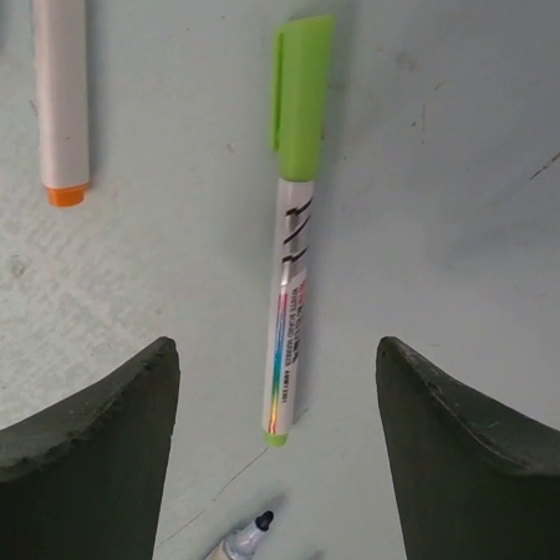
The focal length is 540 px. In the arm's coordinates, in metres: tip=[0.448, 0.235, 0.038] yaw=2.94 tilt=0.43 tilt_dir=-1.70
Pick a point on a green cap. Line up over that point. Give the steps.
Green cap: pixel (305, 36)
Spot straight below the gripper: (278, 307)
Gap right in the picture ≈ 0.008 m
Gap up in the picture ≈ 0.078 m
Picture right, in the arm's axes = (cos(yaw), sin(yaw)) = (cos(2.94), sin(2.94)) = (-0.980, 0.200)
Picture up, in the arm's axes = (-sin(yaw), cos(yaw)) = (-0.200, -0.980)
Move = gap right × picture right + gap up × picture up = 0.008 × (-0.980, 0.200) + 0.078 × (-0.200, -0.980) = (-0.023, -0.075) m
Target = tip + move = (0.448, 0.235) + (-0.023, -0.075) = (0.425, 0.160) m
Length of the move = √((-0.023)² + (-0.075)²) = 0.078 m
Already lined up (within 0.02 m)? 0.078 ≥ 0.02, so no
